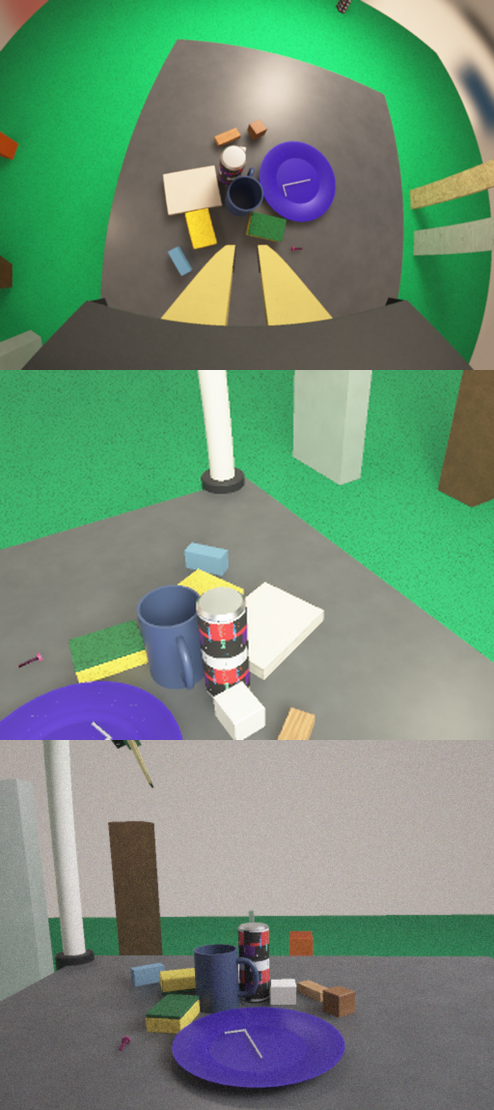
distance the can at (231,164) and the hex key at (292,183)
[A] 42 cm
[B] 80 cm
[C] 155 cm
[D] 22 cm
[D] 22 cm
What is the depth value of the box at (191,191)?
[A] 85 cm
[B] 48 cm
[B] 48 cm
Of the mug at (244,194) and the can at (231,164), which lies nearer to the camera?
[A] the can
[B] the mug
[A] the can
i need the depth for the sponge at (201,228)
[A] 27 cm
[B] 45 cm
[B] 45 cm
